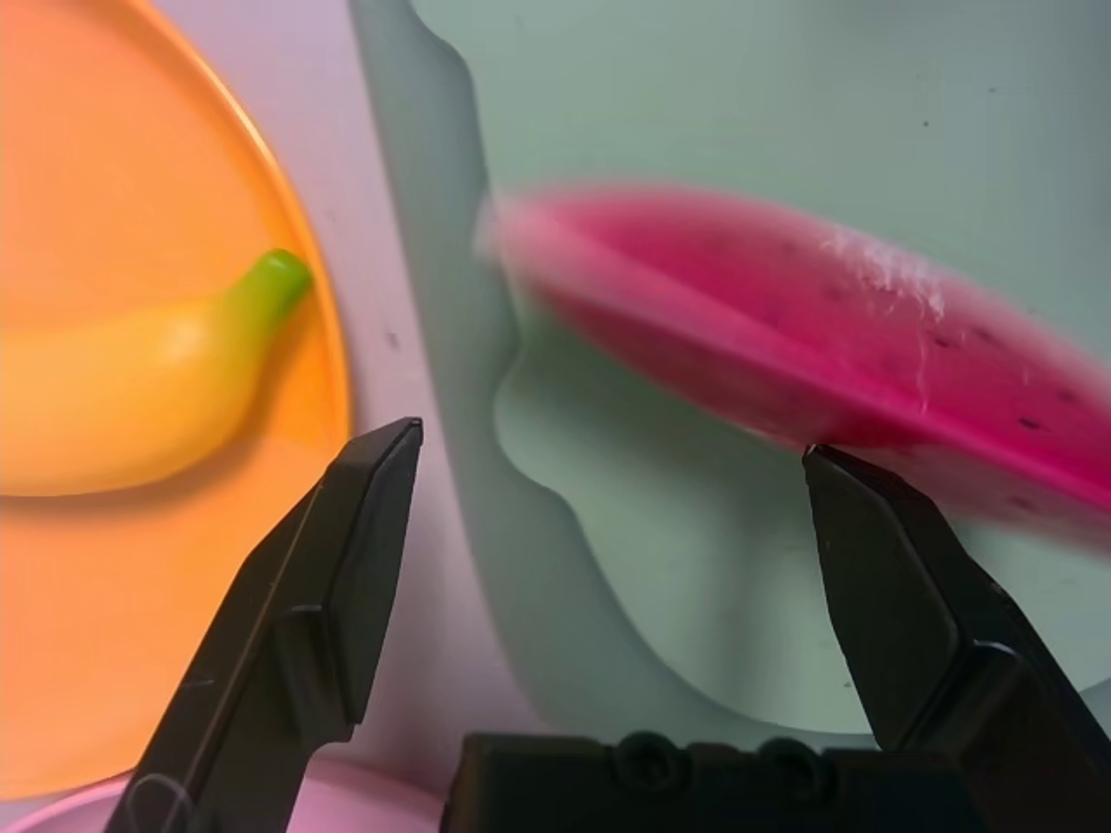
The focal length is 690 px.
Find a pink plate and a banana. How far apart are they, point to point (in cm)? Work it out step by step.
Pink plate: at (920, 403), depth ~ 10.3 cm
Banana: at (113, 403), depth ~ 13.6 cm
Difference across the image ~ 14.3 cm
Depth difference = 13.6 - 10.3 = 3.3 cm
Straight-line distance = sqrt(difference across the image**2 + depth difference**2) = sqrt(14.3**2 + 3.3**2) = 14.7 cm
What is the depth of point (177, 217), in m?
0.151
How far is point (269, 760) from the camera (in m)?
0.078
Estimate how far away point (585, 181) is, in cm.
15.3
